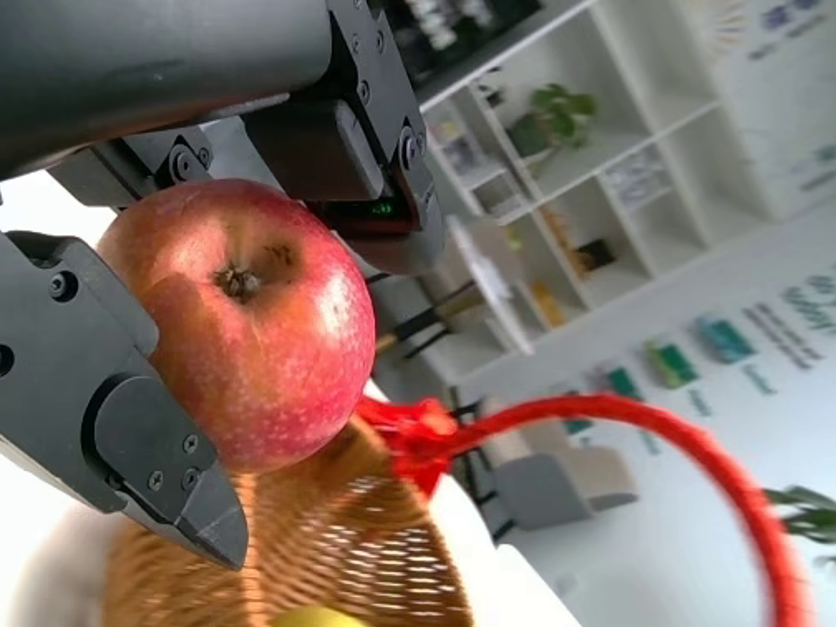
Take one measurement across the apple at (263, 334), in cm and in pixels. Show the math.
Actual span: about 6.5 cm
Endpoints: (188, 182), (320, 447)
Span in pixels = sqrt((320 - 188)^2 + (447 - 182)^2) = 296 px
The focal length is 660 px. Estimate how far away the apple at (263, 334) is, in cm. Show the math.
Depth = focal length * actual span / span in pixels = 660 * 6.5 / 296 = 14.5 cm
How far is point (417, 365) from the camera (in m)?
3.568
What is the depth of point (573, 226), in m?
3.767
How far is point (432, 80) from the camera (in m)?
3.627
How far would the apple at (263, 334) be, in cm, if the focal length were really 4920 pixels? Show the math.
Depth = focal length * actual span / span in pixels = 4920 * 6.5 / 296 = 108.0 cm
